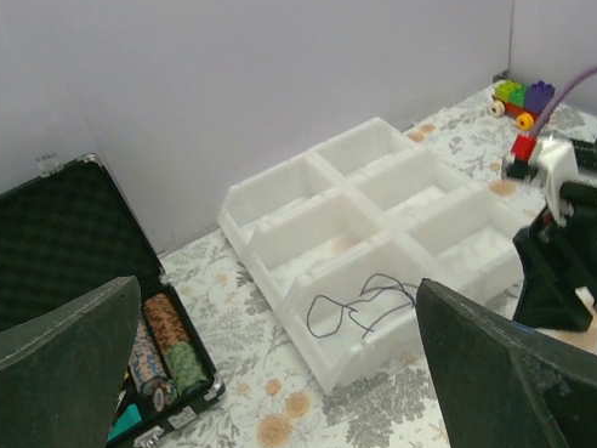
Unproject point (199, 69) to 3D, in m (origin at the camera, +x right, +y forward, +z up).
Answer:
(-0.140, 0.671, 0.218)

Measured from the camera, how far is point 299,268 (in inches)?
27.69

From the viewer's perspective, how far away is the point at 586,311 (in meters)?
0.413

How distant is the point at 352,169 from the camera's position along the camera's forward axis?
2.761 feet

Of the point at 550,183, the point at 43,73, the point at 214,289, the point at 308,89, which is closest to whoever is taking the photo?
the point at 550,183

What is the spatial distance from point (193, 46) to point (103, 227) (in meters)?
0.278

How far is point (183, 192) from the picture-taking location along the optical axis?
2.496 ft

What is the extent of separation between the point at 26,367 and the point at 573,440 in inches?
3.56

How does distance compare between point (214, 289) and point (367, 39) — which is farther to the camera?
point (367, 39)

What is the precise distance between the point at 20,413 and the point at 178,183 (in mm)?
689

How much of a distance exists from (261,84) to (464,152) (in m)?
0.367

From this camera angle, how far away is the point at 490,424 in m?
0.099

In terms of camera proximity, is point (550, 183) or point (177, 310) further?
point (177, 310)

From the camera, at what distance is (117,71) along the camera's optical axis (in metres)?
0.618

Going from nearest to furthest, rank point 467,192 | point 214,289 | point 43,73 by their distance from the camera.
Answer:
point 43,73 < point 467,192 < point 214,289

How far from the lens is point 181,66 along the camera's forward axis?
2.153ft

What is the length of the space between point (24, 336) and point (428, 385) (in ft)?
1.703

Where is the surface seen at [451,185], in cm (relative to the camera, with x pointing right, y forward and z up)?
(23.6, 73.9, 5.9)

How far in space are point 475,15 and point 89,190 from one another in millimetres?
731

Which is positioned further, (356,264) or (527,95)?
(527,95)

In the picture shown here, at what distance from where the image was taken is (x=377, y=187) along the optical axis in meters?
0.724

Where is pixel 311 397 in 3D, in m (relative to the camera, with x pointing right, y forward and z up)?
(0.015, 0.558, -0.205)

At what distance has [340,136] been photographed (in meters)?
0.803
